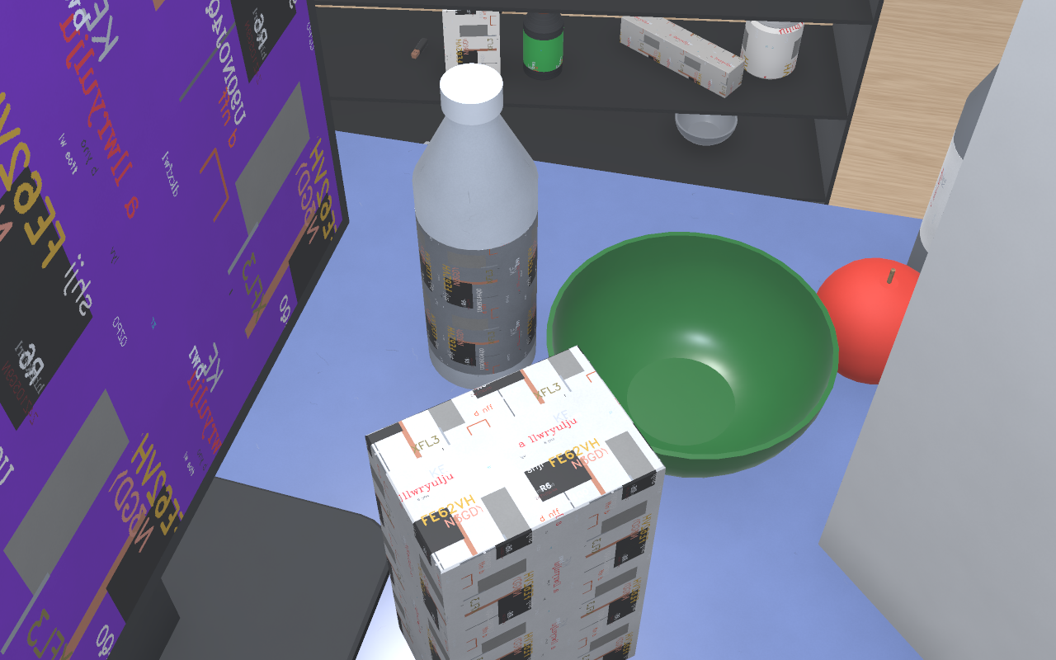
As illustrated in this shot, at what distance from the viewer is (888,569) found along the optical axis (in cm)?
60.1

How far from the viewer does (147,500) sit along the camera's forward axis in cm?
52.5

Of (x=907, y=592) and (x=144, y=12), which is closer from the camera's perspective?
(x=144, y=12)

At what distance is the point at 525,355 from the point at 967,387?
284 millimetres

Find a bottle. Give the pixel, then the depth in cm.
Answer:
(477, 234), 61.3 cm

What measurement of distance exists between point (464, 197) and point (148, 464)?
19.7 centimetres

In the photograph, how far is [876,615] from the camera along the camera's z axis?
0.625 m

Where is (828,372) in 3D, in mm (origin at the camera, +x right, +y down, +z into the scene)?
(161, 23, 654)

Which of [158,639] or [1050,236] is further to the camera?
[158,639]

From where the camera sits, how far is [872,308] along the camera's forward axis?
67.2 cm

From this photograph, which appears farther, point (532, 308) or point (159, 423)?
point (532, 308)

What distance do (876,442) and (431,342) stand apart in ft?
0.868

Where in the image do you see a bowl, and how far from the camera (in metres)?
(701, 346), 0.728 metres

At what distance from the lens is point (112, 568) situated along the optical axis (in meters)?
0.508

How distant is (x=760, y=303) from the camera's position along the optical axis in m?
0.714

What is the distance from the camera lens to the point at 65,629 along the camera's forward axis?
18.90 inches

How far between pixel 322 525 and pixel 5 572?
0.230 m

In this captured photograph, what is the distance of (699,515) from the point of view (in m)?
0.662

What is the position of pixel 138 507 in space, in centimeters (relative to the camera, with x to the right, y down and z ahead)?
(-16.6, 7.6, 51.8)
